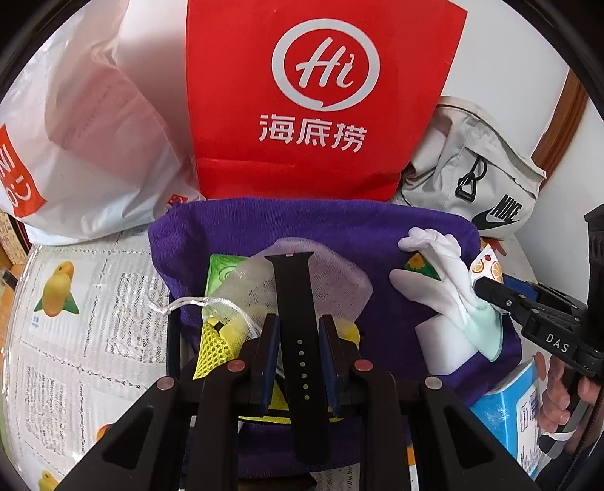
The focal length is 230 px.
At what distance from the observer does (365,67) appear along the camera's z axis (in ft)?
0.425

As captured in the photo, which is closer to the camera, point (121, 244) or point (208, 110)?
point (208, 110)

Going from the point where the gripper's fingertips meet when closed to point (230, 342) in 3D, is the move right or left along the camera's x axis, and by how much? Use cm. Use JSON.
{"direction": "left", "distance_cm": 3.6}

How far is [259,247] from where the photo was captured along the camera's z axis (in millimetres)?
204

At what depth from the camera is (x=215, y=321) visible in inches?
4.88

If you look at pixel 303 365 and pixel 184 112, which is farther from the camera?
pixel 184 112

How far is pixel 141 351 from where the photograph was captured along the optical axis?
141 millimetres

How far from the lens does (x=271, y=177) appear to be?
221 millimetres

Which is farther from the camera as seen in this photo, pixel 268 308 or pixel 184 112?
pixel 184 112

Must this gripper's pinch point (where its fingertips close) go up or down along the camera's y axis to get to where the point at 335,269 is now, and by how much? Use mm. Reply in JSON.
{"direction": "up", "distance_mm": 30}

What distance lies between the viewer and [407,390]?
0.222 ft

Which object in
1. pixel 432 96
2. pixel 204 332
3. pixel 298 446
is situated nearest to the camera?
pixel 298 446

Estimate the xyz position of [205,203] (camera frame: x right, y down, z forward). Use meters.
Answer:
(-0.080, -0.051, 0.185)

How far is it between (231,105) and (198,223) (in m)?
0.105

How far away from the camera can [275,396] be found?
0.115 m

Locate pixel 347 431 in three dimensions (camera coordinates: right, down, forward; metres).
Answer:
(0.033, 0.113, 0.123)

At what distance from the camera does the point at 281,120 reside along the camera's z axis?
0.171 meters

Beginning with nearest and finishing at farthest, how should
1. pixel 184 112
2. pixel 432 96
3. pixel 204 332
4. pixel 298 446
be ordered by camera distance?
pixel 298 446 → pixel 204 332 → pixel 432 96 → pixel 184 112

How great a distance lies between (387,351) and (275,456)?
4.72 inches

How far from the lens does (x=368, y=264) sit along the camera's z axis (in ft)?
0.718

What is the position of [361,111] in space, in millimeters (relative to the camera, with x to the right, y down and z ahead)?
(55, -131, 165)

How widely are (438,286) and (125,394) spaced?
269 mm

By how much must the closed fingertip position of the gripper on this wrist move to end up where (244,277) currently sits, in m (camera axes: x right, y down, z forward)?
(-0.034, -0.026, 0.013)

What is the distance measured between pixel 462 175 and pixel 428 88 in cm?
13.4

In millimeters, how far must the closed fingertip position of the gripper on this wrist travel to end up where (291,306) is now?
10

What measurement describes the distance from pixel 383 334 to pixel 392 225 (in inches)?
4.75

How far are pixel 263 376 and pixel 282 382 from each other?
0.051 m
